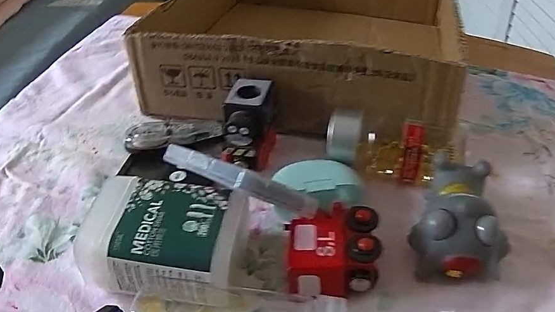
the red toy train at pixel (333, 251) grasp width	4.9 centimeters
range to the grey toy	24.4 centimeters
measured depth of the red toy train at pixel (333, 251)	24.0 centimeters
